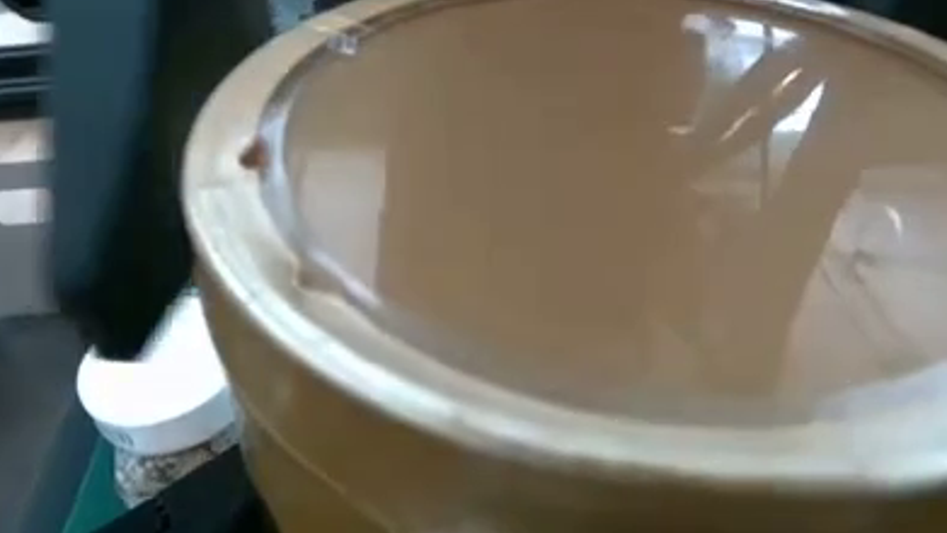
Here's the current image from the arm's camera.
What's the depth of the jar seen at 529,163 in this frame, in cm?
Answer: 7.5cm
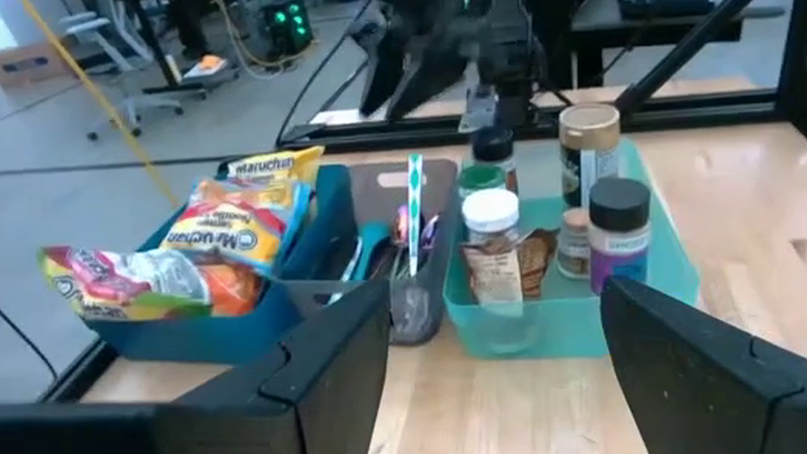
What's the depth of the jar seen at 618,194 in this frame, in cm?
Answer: 36.8cm
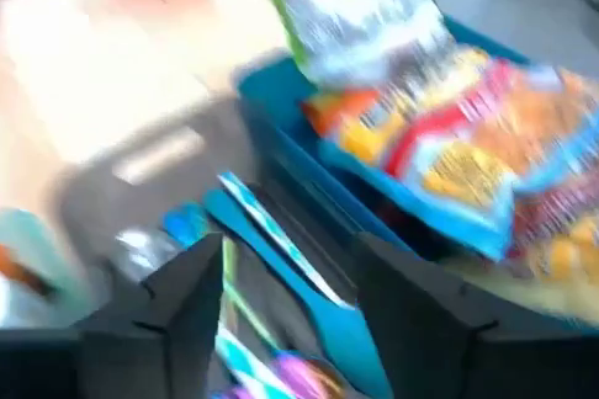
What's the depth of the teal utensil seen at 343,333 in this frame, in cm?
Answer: 23.4cm
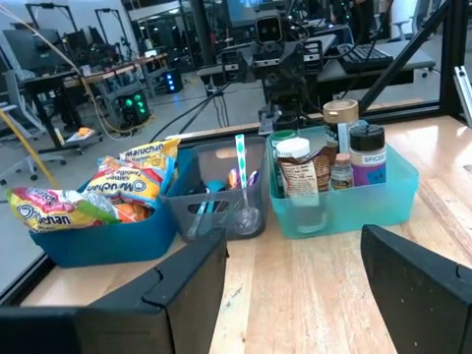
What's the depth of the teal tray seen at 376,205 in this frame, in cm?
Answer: 38.7cm
